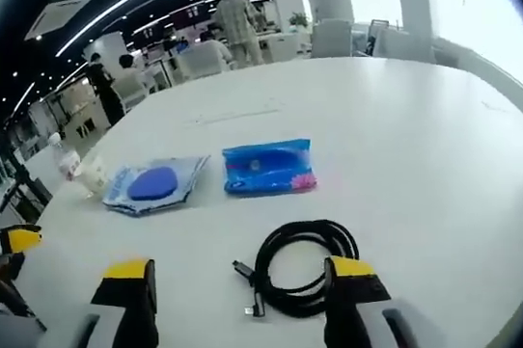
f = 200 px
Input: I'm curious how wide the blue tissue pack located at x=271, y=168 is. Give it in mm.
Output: approx. 71 millimeters
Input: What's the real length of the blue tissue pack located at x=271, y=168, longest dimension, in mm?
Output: approx. 118 millimeters
